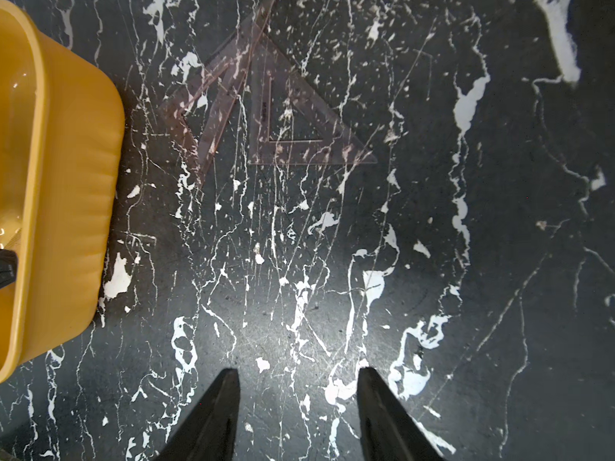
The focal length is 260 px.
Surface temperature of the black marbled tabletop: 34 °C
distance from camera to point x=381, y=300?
0.17 metres.
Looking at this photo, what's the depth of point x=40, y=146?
0.15 metres, roughly.
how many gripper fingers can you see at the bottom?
Two
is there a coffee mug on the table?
No, no mug
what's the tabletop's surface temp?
34 °C
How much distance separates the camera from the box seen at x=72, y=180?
It's about 0.18 metres away.
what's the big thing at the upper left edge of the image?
It's a yellow-orange plastic bin.
